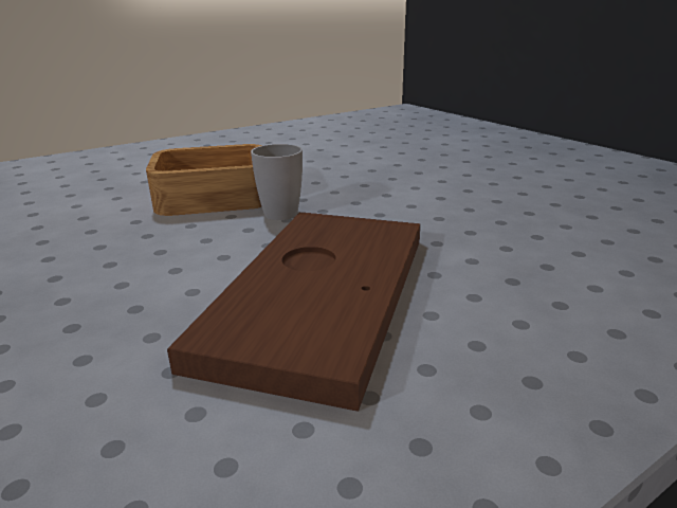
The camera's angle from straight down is 64°.
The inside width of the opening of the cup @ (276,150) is 0.04 m.
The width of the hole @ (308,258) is 0.04 m.
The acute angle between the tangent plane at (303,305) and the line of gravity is 90°.
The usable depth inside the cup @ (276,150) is 0.06 m.
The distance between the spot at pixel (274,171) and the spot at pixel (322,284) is 0.15 m.
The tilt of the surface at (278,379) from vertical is 0°.
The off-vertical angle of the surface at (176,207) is 0°.
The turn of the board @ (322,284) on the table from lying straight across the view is 74°.
